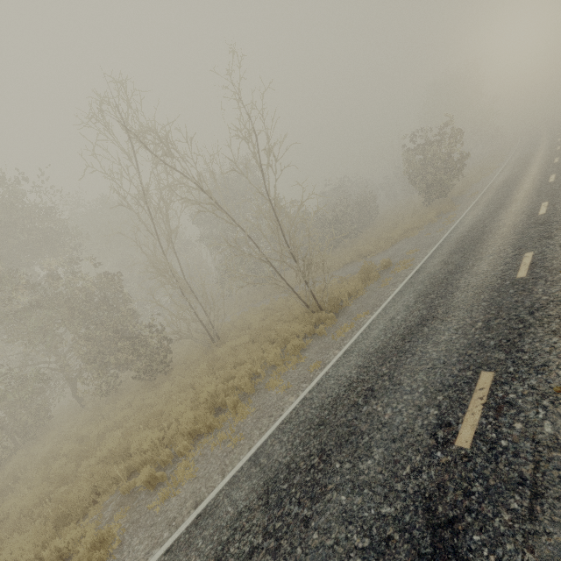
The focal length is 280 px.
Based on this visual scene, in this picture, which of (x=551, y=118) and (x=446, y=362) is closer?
(x=446, y=362)

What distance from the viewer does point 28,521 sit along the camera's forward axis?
7625 mm

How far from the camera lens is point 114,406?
45.4 feet

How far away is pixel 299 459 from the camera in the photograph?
4785mm

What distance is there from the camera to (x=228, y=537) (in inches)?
161

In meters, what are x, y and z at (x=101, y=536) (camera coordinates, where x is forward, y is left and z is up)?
(5.38, 3.44, -4.90)

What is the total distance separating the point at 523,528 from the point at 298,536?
95.9 inches

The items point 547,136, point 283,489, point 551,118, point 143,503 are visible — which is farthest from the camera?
point 551,118

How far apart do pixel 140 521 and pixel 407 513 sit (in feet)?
17.7

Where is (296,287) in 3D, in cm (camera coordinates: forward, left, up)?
(2162, -125, -51)

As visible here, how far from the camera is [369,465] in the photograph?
3986 millimetres

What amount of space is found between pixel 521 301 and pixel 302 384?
5.21m

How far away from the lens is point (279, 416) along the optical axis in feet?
21.6

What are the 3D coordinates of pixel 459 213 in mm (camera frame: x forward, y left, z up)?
(16906, -10804, 4042)

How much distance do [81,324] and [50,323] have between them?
4.11 ft

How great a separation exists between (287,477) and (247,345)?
25.0 feet

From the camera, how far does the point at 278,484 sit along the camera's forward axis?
4523 millimetres

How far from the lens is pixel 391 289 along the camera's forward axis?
421 inches

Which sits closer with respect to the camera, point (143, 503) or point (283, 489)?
point (283, 489)

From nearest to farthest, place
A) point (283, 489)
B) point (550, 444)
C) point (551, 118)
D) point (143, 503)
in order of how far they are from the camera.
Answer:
point (550, 444)
point (283, 489)
point (143, 503)
point (551, 118)

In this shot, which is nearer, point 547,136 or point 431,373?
point 431,373

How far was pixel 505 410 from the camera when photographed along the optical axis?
3752 millimetres
